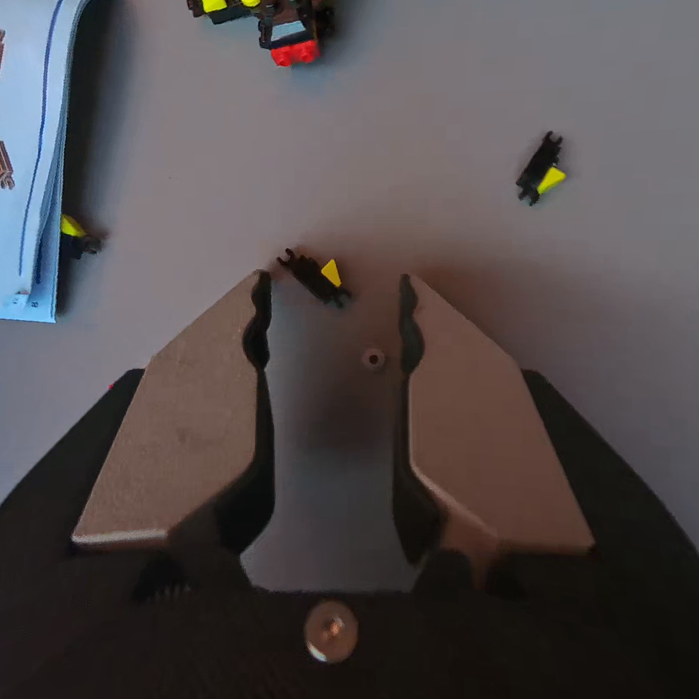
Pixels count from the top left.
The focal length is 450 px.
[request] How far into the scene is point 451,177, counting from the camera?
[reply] 162 millimetres.
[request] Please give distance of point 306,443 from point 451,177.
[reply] 109 millimetres.
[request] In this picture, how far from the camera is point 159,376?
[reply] 90 millimetres.
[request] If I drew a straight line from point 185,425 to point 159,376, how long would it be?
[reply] 16 millimetres.
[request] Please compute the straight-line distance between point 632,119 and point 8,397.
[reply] 245 millimetres.
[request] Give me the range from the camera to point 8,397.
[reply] 145 millimetres.
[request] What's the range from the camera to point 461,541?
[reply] 68 millimetres.
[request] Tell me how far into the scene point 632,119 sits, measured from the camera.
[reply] 169 millimetres.
